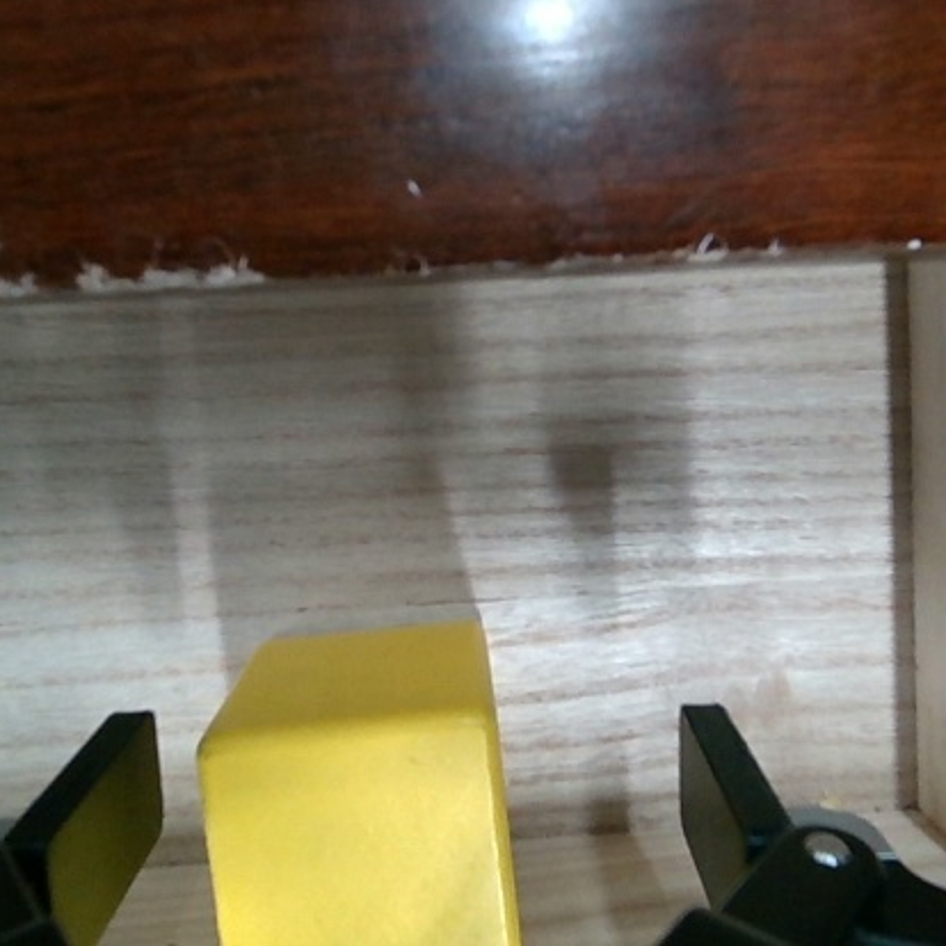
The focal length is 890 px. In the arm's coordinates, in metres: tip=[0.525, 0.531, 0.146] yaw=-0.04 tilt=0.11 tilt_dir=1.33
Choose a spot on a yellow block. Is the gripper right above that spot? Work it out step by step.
Yellow block: at (348, 757)
Spot straight below the gripper: (420, 723)
Gap right in the picture ~ -0.011 m
Gap up in the picture ~ 0.003 m
Picture right, in the arm's axes = (cos(yaw), sin(yaw)) = (cos(-0.04), sin(-0.04)) = (0.999, -0.040)
Picture up, in the arm's axes = (-sin(yaw), cos(yaw)) = (0.040, 0.999)
Move = gap right * picture right + gap up * picture up = -0.011 * (0.999, -0.040) + 0.003 * (0.040, 0.999) = (-0.011, 0.003) m
New position = tip + move = (0.525, 0.531) + (-0.011, 0.003) = (0.514, 0.534) m
Distance to move = sqrt((-0.011)**2 + 0.003**2) = 0.011 m
Lined up (within 0.02 m)? 0.011 < 0.02, so yes
